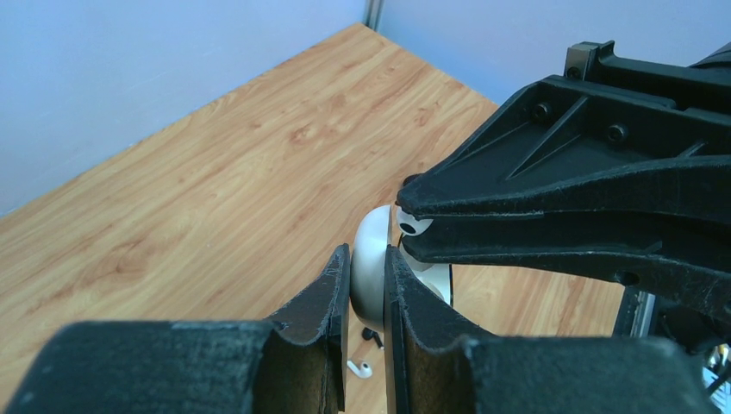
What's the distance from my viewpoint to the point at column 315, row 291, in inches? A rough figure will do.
4 inches
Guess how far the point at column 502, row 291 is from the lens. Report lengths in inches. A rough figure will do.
21 inches
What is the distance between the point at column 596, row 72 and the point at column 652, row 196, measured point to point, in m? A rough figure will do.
0.06 meters
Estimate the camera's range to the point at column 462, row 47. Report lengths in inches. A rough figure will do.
31 inches
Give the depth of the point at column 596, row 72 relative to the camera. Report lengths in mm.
146 millimeters
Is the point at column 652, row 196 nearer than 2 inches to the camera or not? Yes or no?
no
